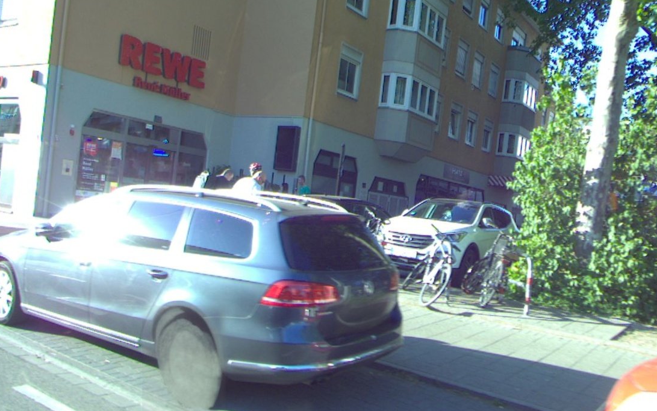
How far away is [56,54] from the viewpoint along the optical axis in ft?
49.7

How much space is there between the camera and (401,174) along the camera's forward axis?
2375 cm

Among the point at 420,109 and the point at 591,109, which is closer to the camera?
the point at 591,109

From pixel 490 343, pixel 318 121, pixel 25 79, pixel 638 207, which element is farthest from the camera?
pixel 318 121

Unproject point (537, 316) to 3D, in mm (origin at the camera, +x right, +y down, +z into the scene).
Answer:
(2891, 1472, 8097)

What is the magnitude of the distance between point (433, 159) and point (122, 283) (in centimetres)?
2221

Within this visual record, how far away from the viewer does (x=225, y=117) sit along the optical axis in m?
19.9

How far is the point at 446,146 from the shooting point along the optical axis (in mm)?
26813

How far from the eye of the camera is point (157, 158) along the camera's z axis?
22131 millimetres

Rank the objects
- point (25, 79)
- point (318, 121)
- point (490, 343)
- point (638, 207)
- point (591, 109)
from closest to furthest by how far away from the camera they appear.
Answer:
point (490, 343), point (591, 109), point (638, 207), point (25, 79), point (318, 121)

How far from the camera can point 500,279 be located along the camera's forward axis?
26.6 feet

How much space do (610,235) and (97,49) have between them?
522 inches

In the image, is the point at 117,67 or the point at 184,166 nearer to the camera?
the point at 117,67

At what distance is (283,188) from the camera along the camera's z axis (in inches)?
666

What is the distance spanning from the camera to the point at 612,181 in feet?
31.8

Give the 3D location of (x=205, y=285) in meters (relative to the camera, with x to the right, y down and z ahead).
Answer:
(-0.88, 0.56, 4.29)

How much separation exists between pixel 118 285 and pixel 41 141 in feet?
38.8

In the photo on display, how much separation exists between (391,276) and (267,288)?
1132 mm

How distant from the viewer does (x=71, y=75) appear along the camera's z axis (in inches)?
613

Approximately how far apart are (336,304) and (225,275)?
0.82 metres

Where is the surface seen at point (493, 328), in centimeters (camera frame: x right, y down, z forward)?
(207, 149, 736)

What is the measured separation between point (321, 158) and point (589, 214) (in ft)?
37.4
